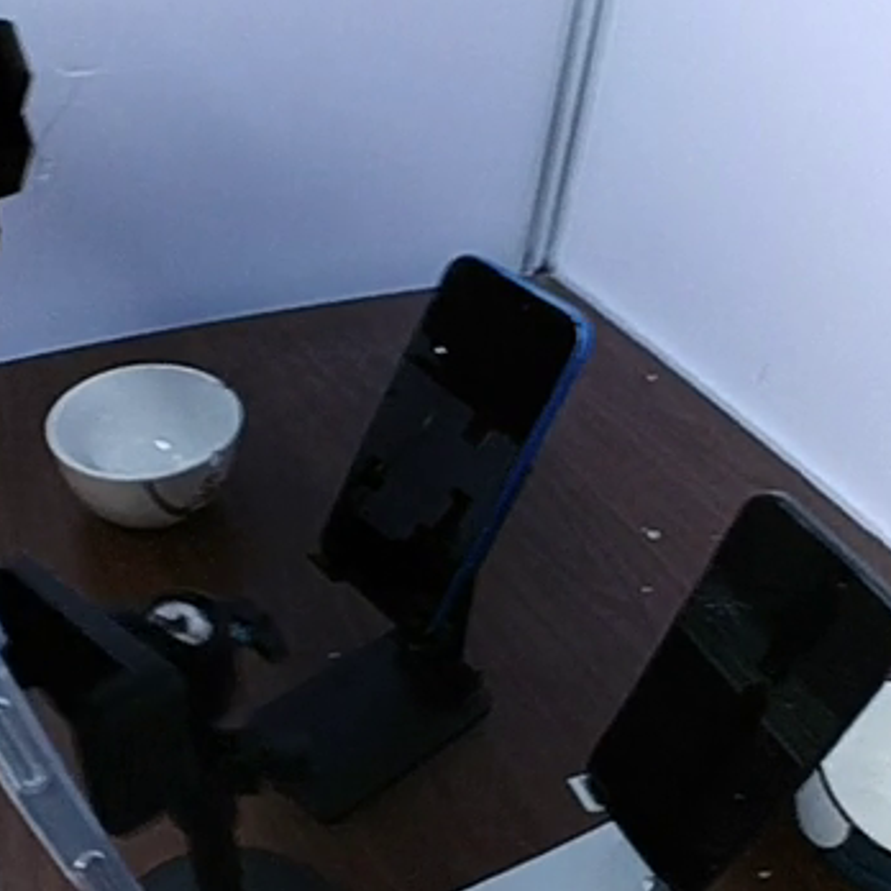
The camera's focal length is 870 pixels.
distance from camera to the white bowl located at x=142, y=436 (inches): 20.9
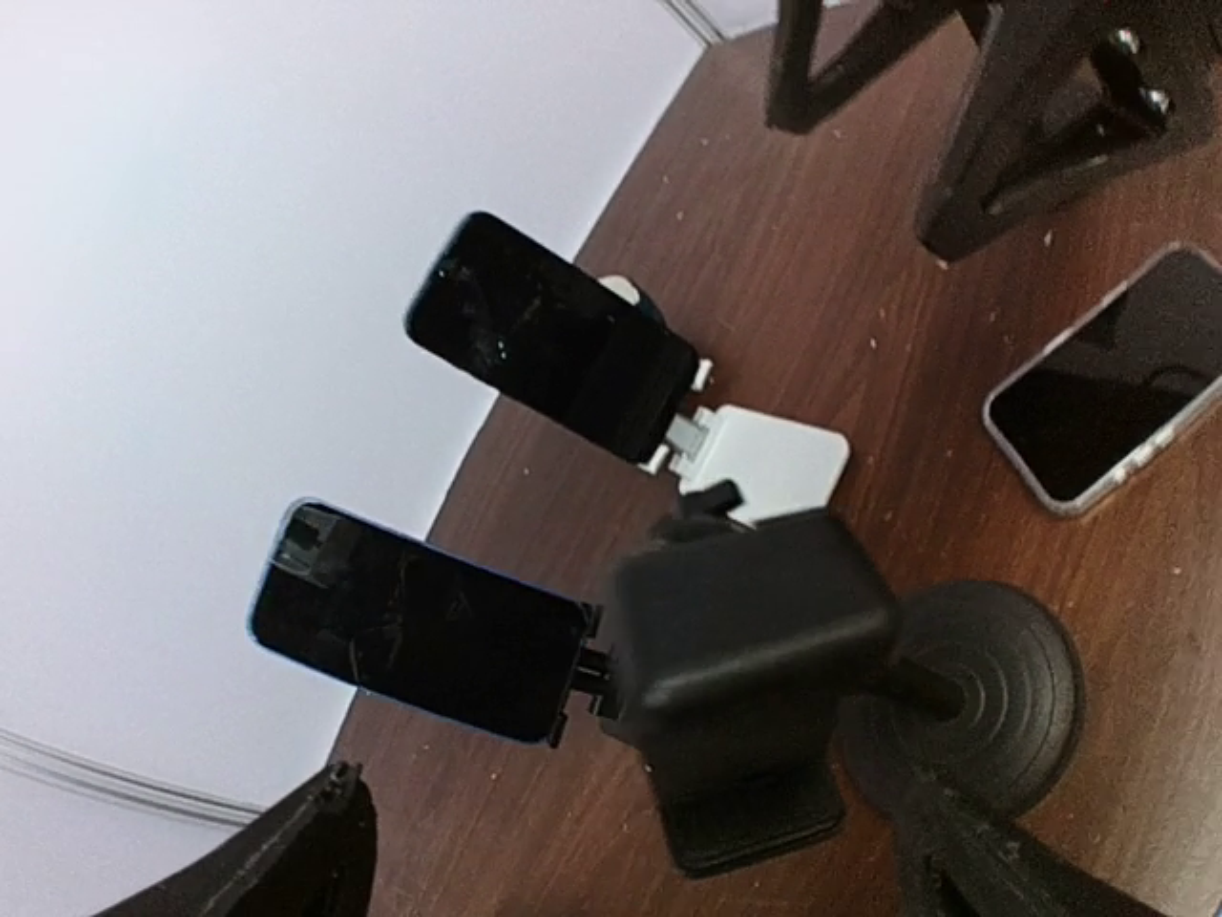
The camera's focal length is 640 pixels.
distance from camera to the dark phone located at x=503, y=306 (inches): 11.4
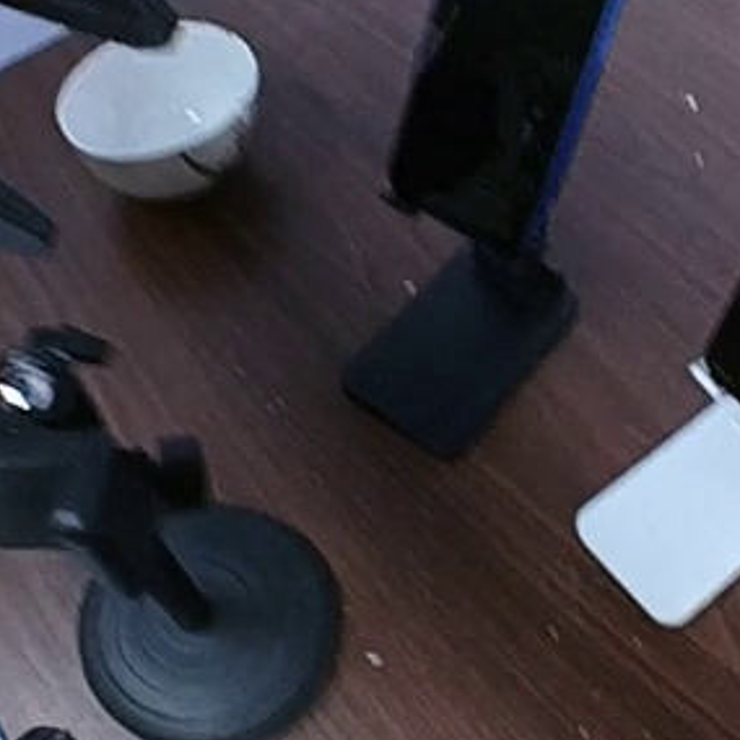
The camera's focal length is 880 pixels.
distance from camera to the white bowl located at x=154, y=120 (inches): 20.1
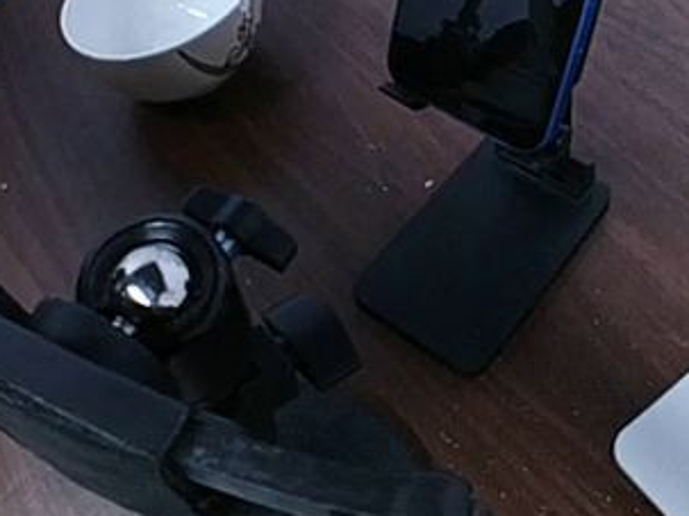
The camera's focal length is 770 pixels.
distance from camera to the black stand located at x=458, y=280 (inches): 13.1
